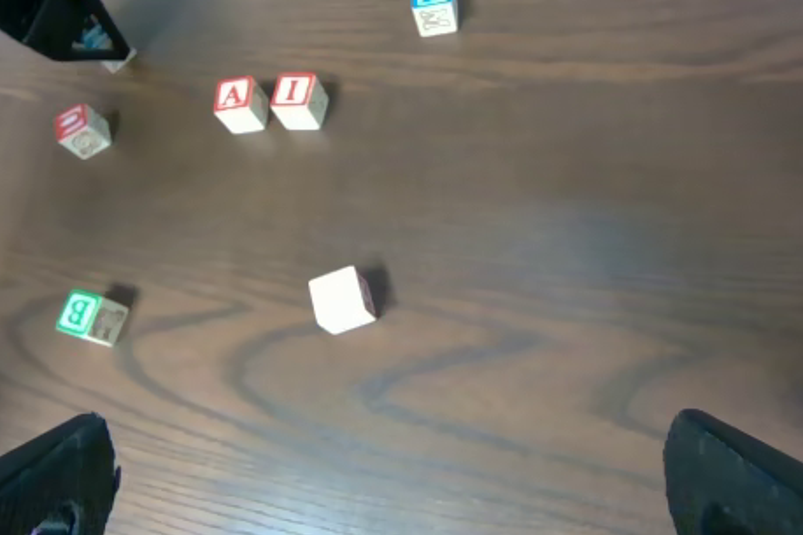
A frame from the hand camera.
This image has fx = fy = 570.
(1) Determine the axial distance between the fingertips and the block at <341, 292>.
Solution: Roughly 9.2 in.
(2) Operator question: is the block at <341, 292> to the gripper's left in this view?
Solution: Yes
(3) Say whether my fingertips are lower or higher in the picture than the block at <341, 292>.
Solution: Lower.
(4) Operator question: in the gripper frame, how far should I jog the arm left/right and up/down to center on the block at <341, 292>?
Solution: 1.0 in to the left, 3.8 in down.
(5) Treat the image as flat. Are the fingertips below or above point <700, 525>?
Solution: Above.
